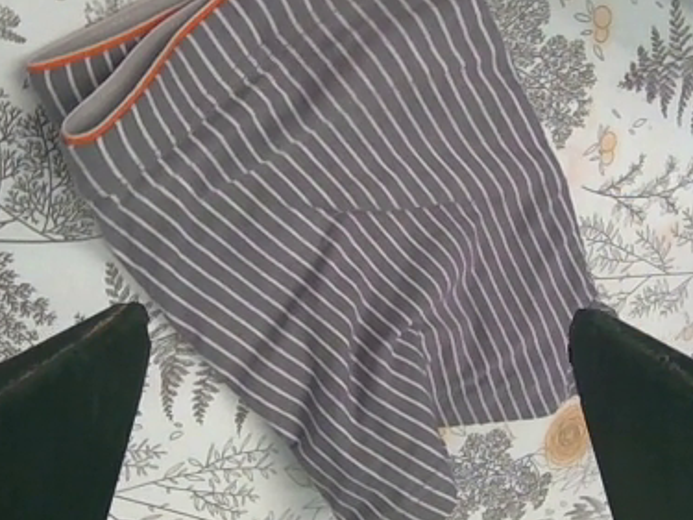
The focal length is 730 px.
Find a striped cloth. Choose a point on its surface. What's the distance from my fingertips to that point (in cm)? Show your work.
Where the fingertips would meet: pixel (357, 324), depth ~ 14.9 cm
Striped cloth: pixel (311, 160), depth ~ 26.5 cm
Ahead = object depth - fingertip depth = 26.5 - 14.9 = 11.6 cm
Right of the fingertips ~ -1.8 cm
Down from the fingertips ~ -4.6 cm
Straight-line distance = sqrt(ahead**2 + right**2 + down**2) = sqrt(11.6**2 + (-1.8)**2 + (-4.6)**2) = 12.6 cm
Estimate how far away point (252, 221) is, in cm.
27.1
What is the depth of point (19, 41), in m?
0.22
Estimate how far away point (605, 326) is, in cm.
13.1
